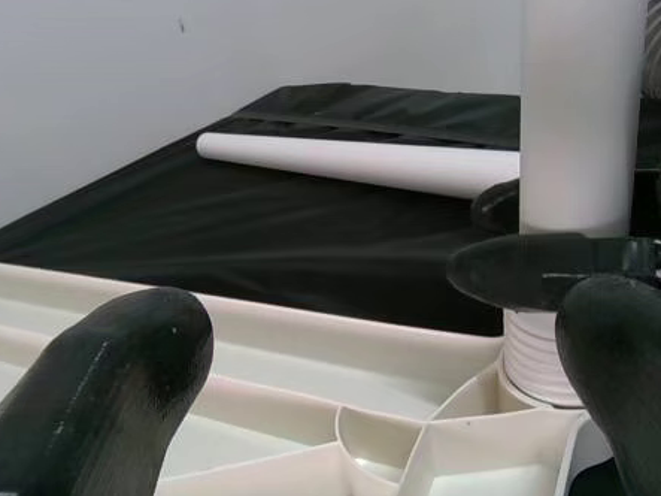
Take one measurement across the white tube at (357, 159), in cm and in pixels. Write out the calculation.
True span: about 3.0 cm
Edges: (356, 181), (359, 143)
Span in the image = sqrt((359 - 356)^2 + (181 - 143)^2) = 38 px
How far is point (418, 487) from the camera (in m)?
0.224
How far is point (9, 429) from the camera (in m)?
0.061
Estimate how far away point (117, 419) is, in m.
0.068
